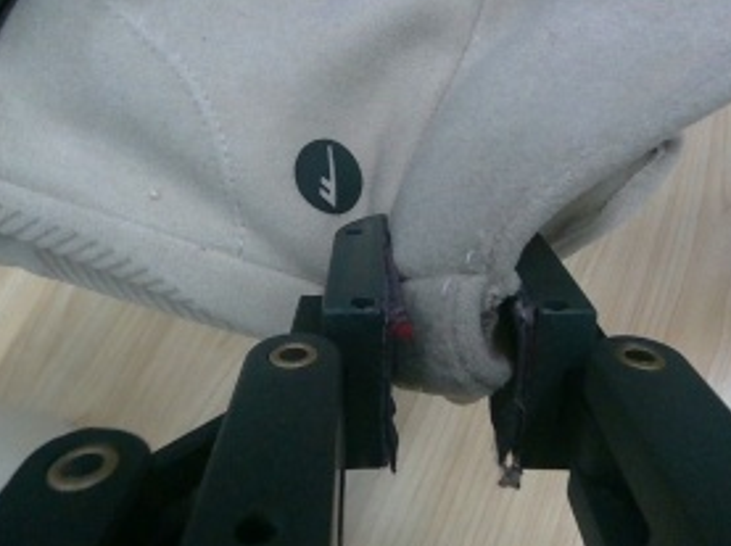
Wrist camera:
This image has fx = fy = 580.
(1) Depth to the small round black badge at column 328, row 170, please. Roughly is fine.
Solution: About 11 centimeters.
